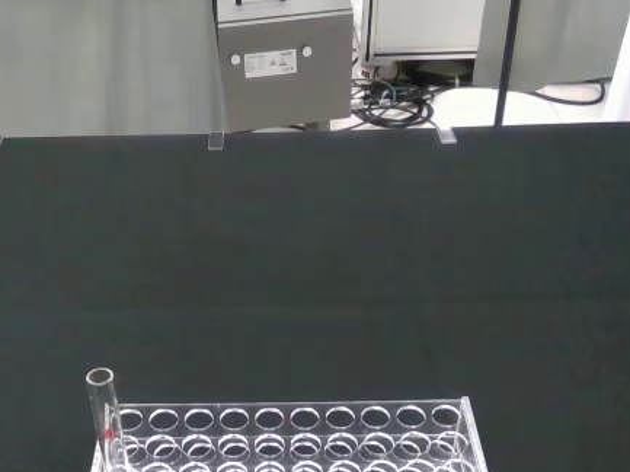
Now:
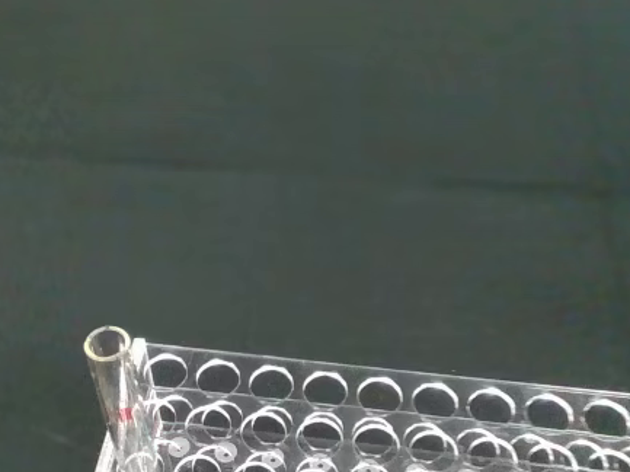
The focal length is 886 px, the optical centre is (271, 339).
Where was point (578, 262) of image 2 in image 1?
[397, 342]
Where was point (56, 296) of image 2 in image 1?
[34, 401]
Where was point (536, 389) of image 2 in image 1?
[367, 404]
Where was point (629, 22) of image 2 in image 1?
[418, 191]
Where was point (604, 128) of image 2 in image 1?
[407, 259]
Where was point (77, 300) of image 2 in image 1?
[51, 402]
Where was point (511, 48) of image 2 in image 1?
[340, 214]
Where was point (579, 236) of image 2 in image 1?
[397, 326]
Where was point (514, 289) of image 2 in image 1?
[356, 362]
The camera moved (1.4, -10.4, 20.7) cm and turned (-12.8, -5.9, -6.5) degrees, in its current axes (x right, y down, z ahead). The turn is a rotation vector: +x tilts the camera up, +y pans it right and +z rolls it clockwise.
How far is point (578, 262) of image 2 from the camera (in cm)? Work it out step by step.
In image 1: (397, 342)
Lens distortion: small
Corrected for the turn = (397, 342) rotated by (12.8, 5.9, 6.5) degrees = (506, 160)
Shift in y = 160 - 262 = -102 px
Pixels from centre = 160 - 339 = -179 px
Depth = (focal length * move down - pixels from centre * move ahead) / shift = (886 * (-10.4) - (-179) * 20.7) / (-102) = (-9214.4 - (-3705.3)) / (-102) = -5509.1 / (-102) = 54.0 cm
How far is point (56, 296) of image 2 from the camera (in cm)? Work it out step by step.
In image 1: (34, 401)
Lens distortion: small
Corrected for the turn = (34, 401) rotated by (12.8, 5.9, 6.5) degrees = (133, 181)
Shift in y = 181 - 296 = -115 px
Pixels from centre = 181 - 339 = -158 px
Depth = (focal length * move down - pixels from centre * move ahead) / shift = (886 * (-10.4) - (-158) * 20.7) / (-115) = (-9214.4 - (-3270.6)) / (-115) = -5943.8 / (-115) = 51.7 cm
